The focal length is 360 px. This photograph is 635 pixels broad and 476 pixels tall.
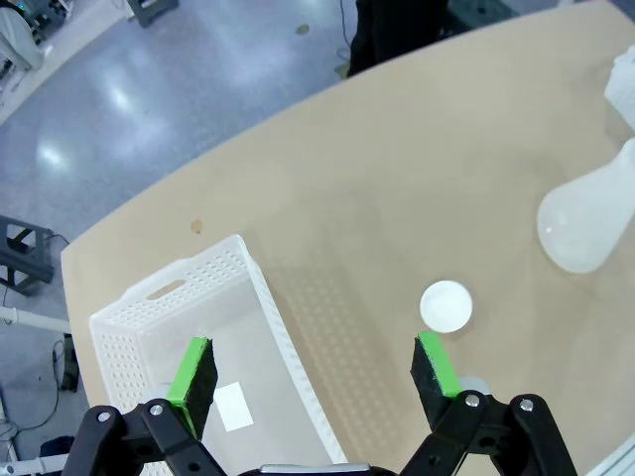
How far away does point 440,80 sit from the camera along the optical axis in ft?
1.461

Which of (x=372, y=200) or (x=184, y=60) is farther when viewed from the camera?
(x=184, y=60)

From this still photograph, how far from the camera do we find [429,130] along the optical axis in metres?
0.423

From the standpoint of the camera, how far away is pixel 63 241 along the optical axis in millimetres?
1670

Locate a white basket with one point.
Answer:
[178,284]

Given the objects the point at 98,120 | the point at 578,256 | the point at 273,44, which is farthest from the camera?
the point at 98,120

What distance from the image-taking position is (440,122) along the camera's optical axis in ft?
1.392

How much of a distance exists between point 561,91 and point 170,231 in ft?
1.942

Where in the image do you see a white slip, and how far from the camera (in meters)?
(232, 408), 0.366 meters

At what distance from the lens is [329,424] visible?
1.125 feet

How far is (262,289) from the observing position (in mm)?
335

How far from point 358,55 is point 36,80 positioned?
3.079 m

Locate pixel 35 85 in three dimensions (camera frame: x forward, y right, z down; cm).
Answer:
(233.0, -257.0, -145.4)

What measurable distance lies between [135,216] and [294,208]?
0.782ft

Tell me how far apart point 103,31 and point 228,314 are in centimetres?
318.8

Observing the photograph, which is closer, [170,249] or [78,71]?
[170,249]

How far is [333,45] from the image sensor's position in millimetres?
1662

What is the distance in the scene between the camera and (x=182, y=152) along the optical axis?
64.60 inches

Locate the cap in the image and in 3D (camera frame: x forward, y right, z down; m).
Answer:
[446,303], at (0.351, 0.135, 0.061)

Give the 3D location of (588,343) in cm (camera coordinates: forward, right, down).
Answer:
(30.8, 30.4, 11.1)
